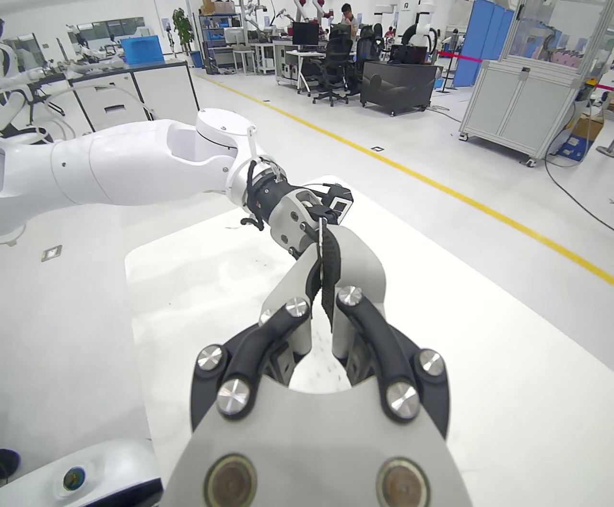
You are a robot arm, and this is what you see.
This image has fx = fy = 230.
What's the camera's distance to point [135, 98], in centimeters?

Close to 182 centimeters.

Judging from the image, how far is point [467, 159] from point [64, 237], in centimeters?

The distance is about 397 centimeters.

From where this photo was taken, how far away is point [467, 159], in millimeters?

About 2504 millimeters from the camera.

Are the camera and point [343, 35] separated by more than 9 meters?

nope

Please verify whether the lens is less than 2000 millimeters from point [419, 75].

nope

